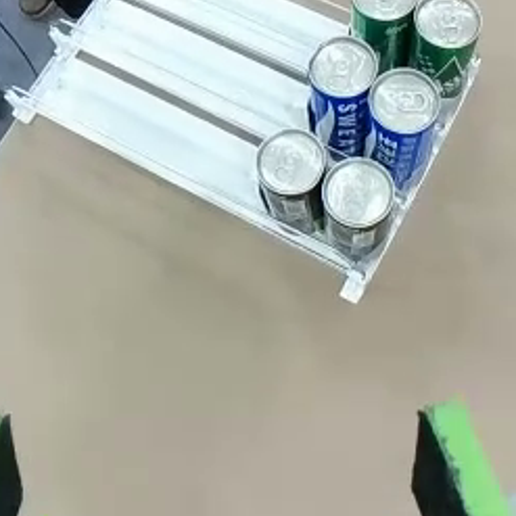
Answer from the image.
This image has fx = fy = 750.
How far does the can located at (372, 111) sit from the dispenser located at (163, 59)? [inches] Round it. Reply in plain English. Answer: roughly 10 inches
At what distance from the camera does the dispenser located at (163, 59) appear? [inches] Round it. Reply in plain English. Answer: Around 28 inches.
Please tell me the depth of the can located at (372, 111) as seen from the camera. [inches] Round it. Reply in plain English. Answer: 21 inches.
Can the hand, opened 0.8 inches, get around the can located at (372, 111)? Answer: No
